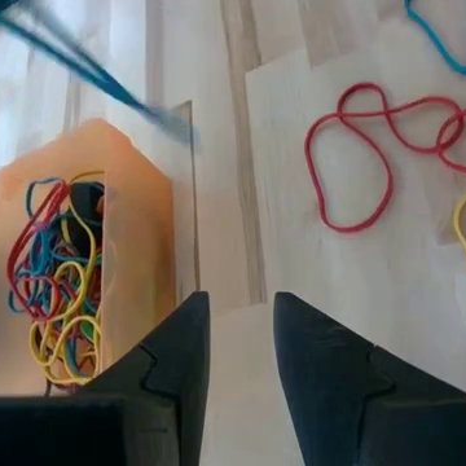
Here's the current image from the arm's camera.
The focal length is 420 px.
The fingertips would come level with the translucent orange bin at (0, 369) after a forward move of 13.5 cm.
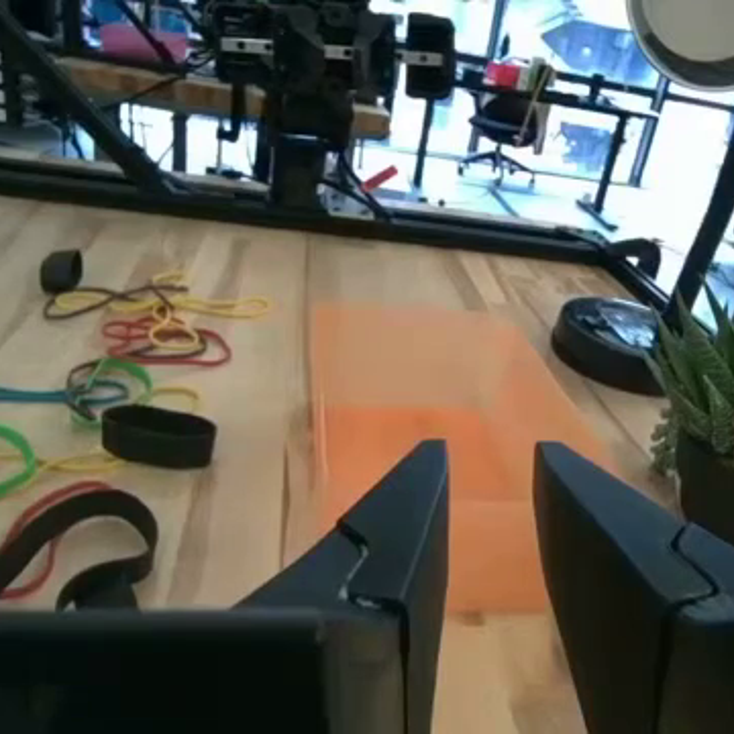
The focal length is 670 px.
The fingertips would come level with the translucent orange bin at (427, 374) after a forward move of 29.7 cm.
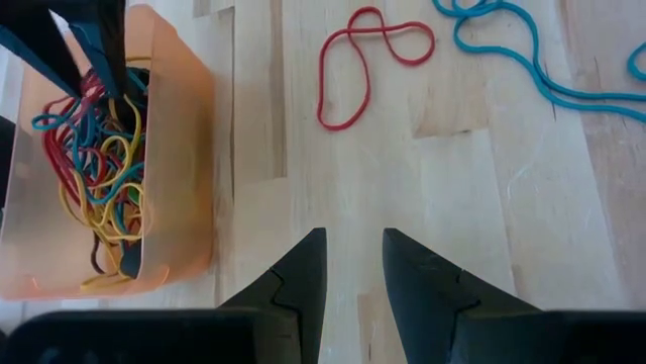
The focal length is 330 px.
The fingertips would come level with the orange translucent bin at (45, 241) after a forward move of 11.4 cm.
